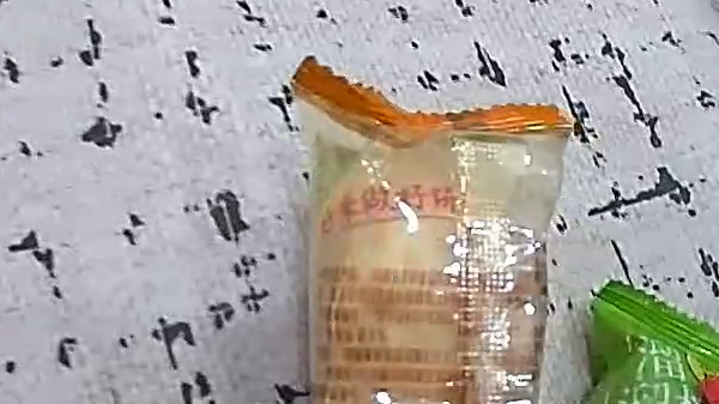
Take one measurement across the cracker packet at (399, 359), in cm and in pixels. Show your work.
True span ~ 3.4 cm
Opposite edges: (312, 360), (541, 358)
Span in the image = sqrt((541 - 312)**2 + (360 - 358)**2) = 229 px
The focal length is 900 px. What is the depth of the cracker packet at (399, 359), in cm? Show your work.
Depth = focal length * true span / span in the image = 900 * 3.4 / 229 = 13.4 cm
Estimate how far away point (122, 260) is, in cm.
17.3
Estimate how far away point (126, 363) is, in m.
0.166
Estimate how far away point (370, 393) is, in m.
0.129
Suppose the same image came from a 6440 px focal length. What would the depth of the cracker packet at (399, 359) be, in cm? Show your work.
Depth = focal length * true span / span in the image = 6440 * 3.4 / 229 = 95.6 cm
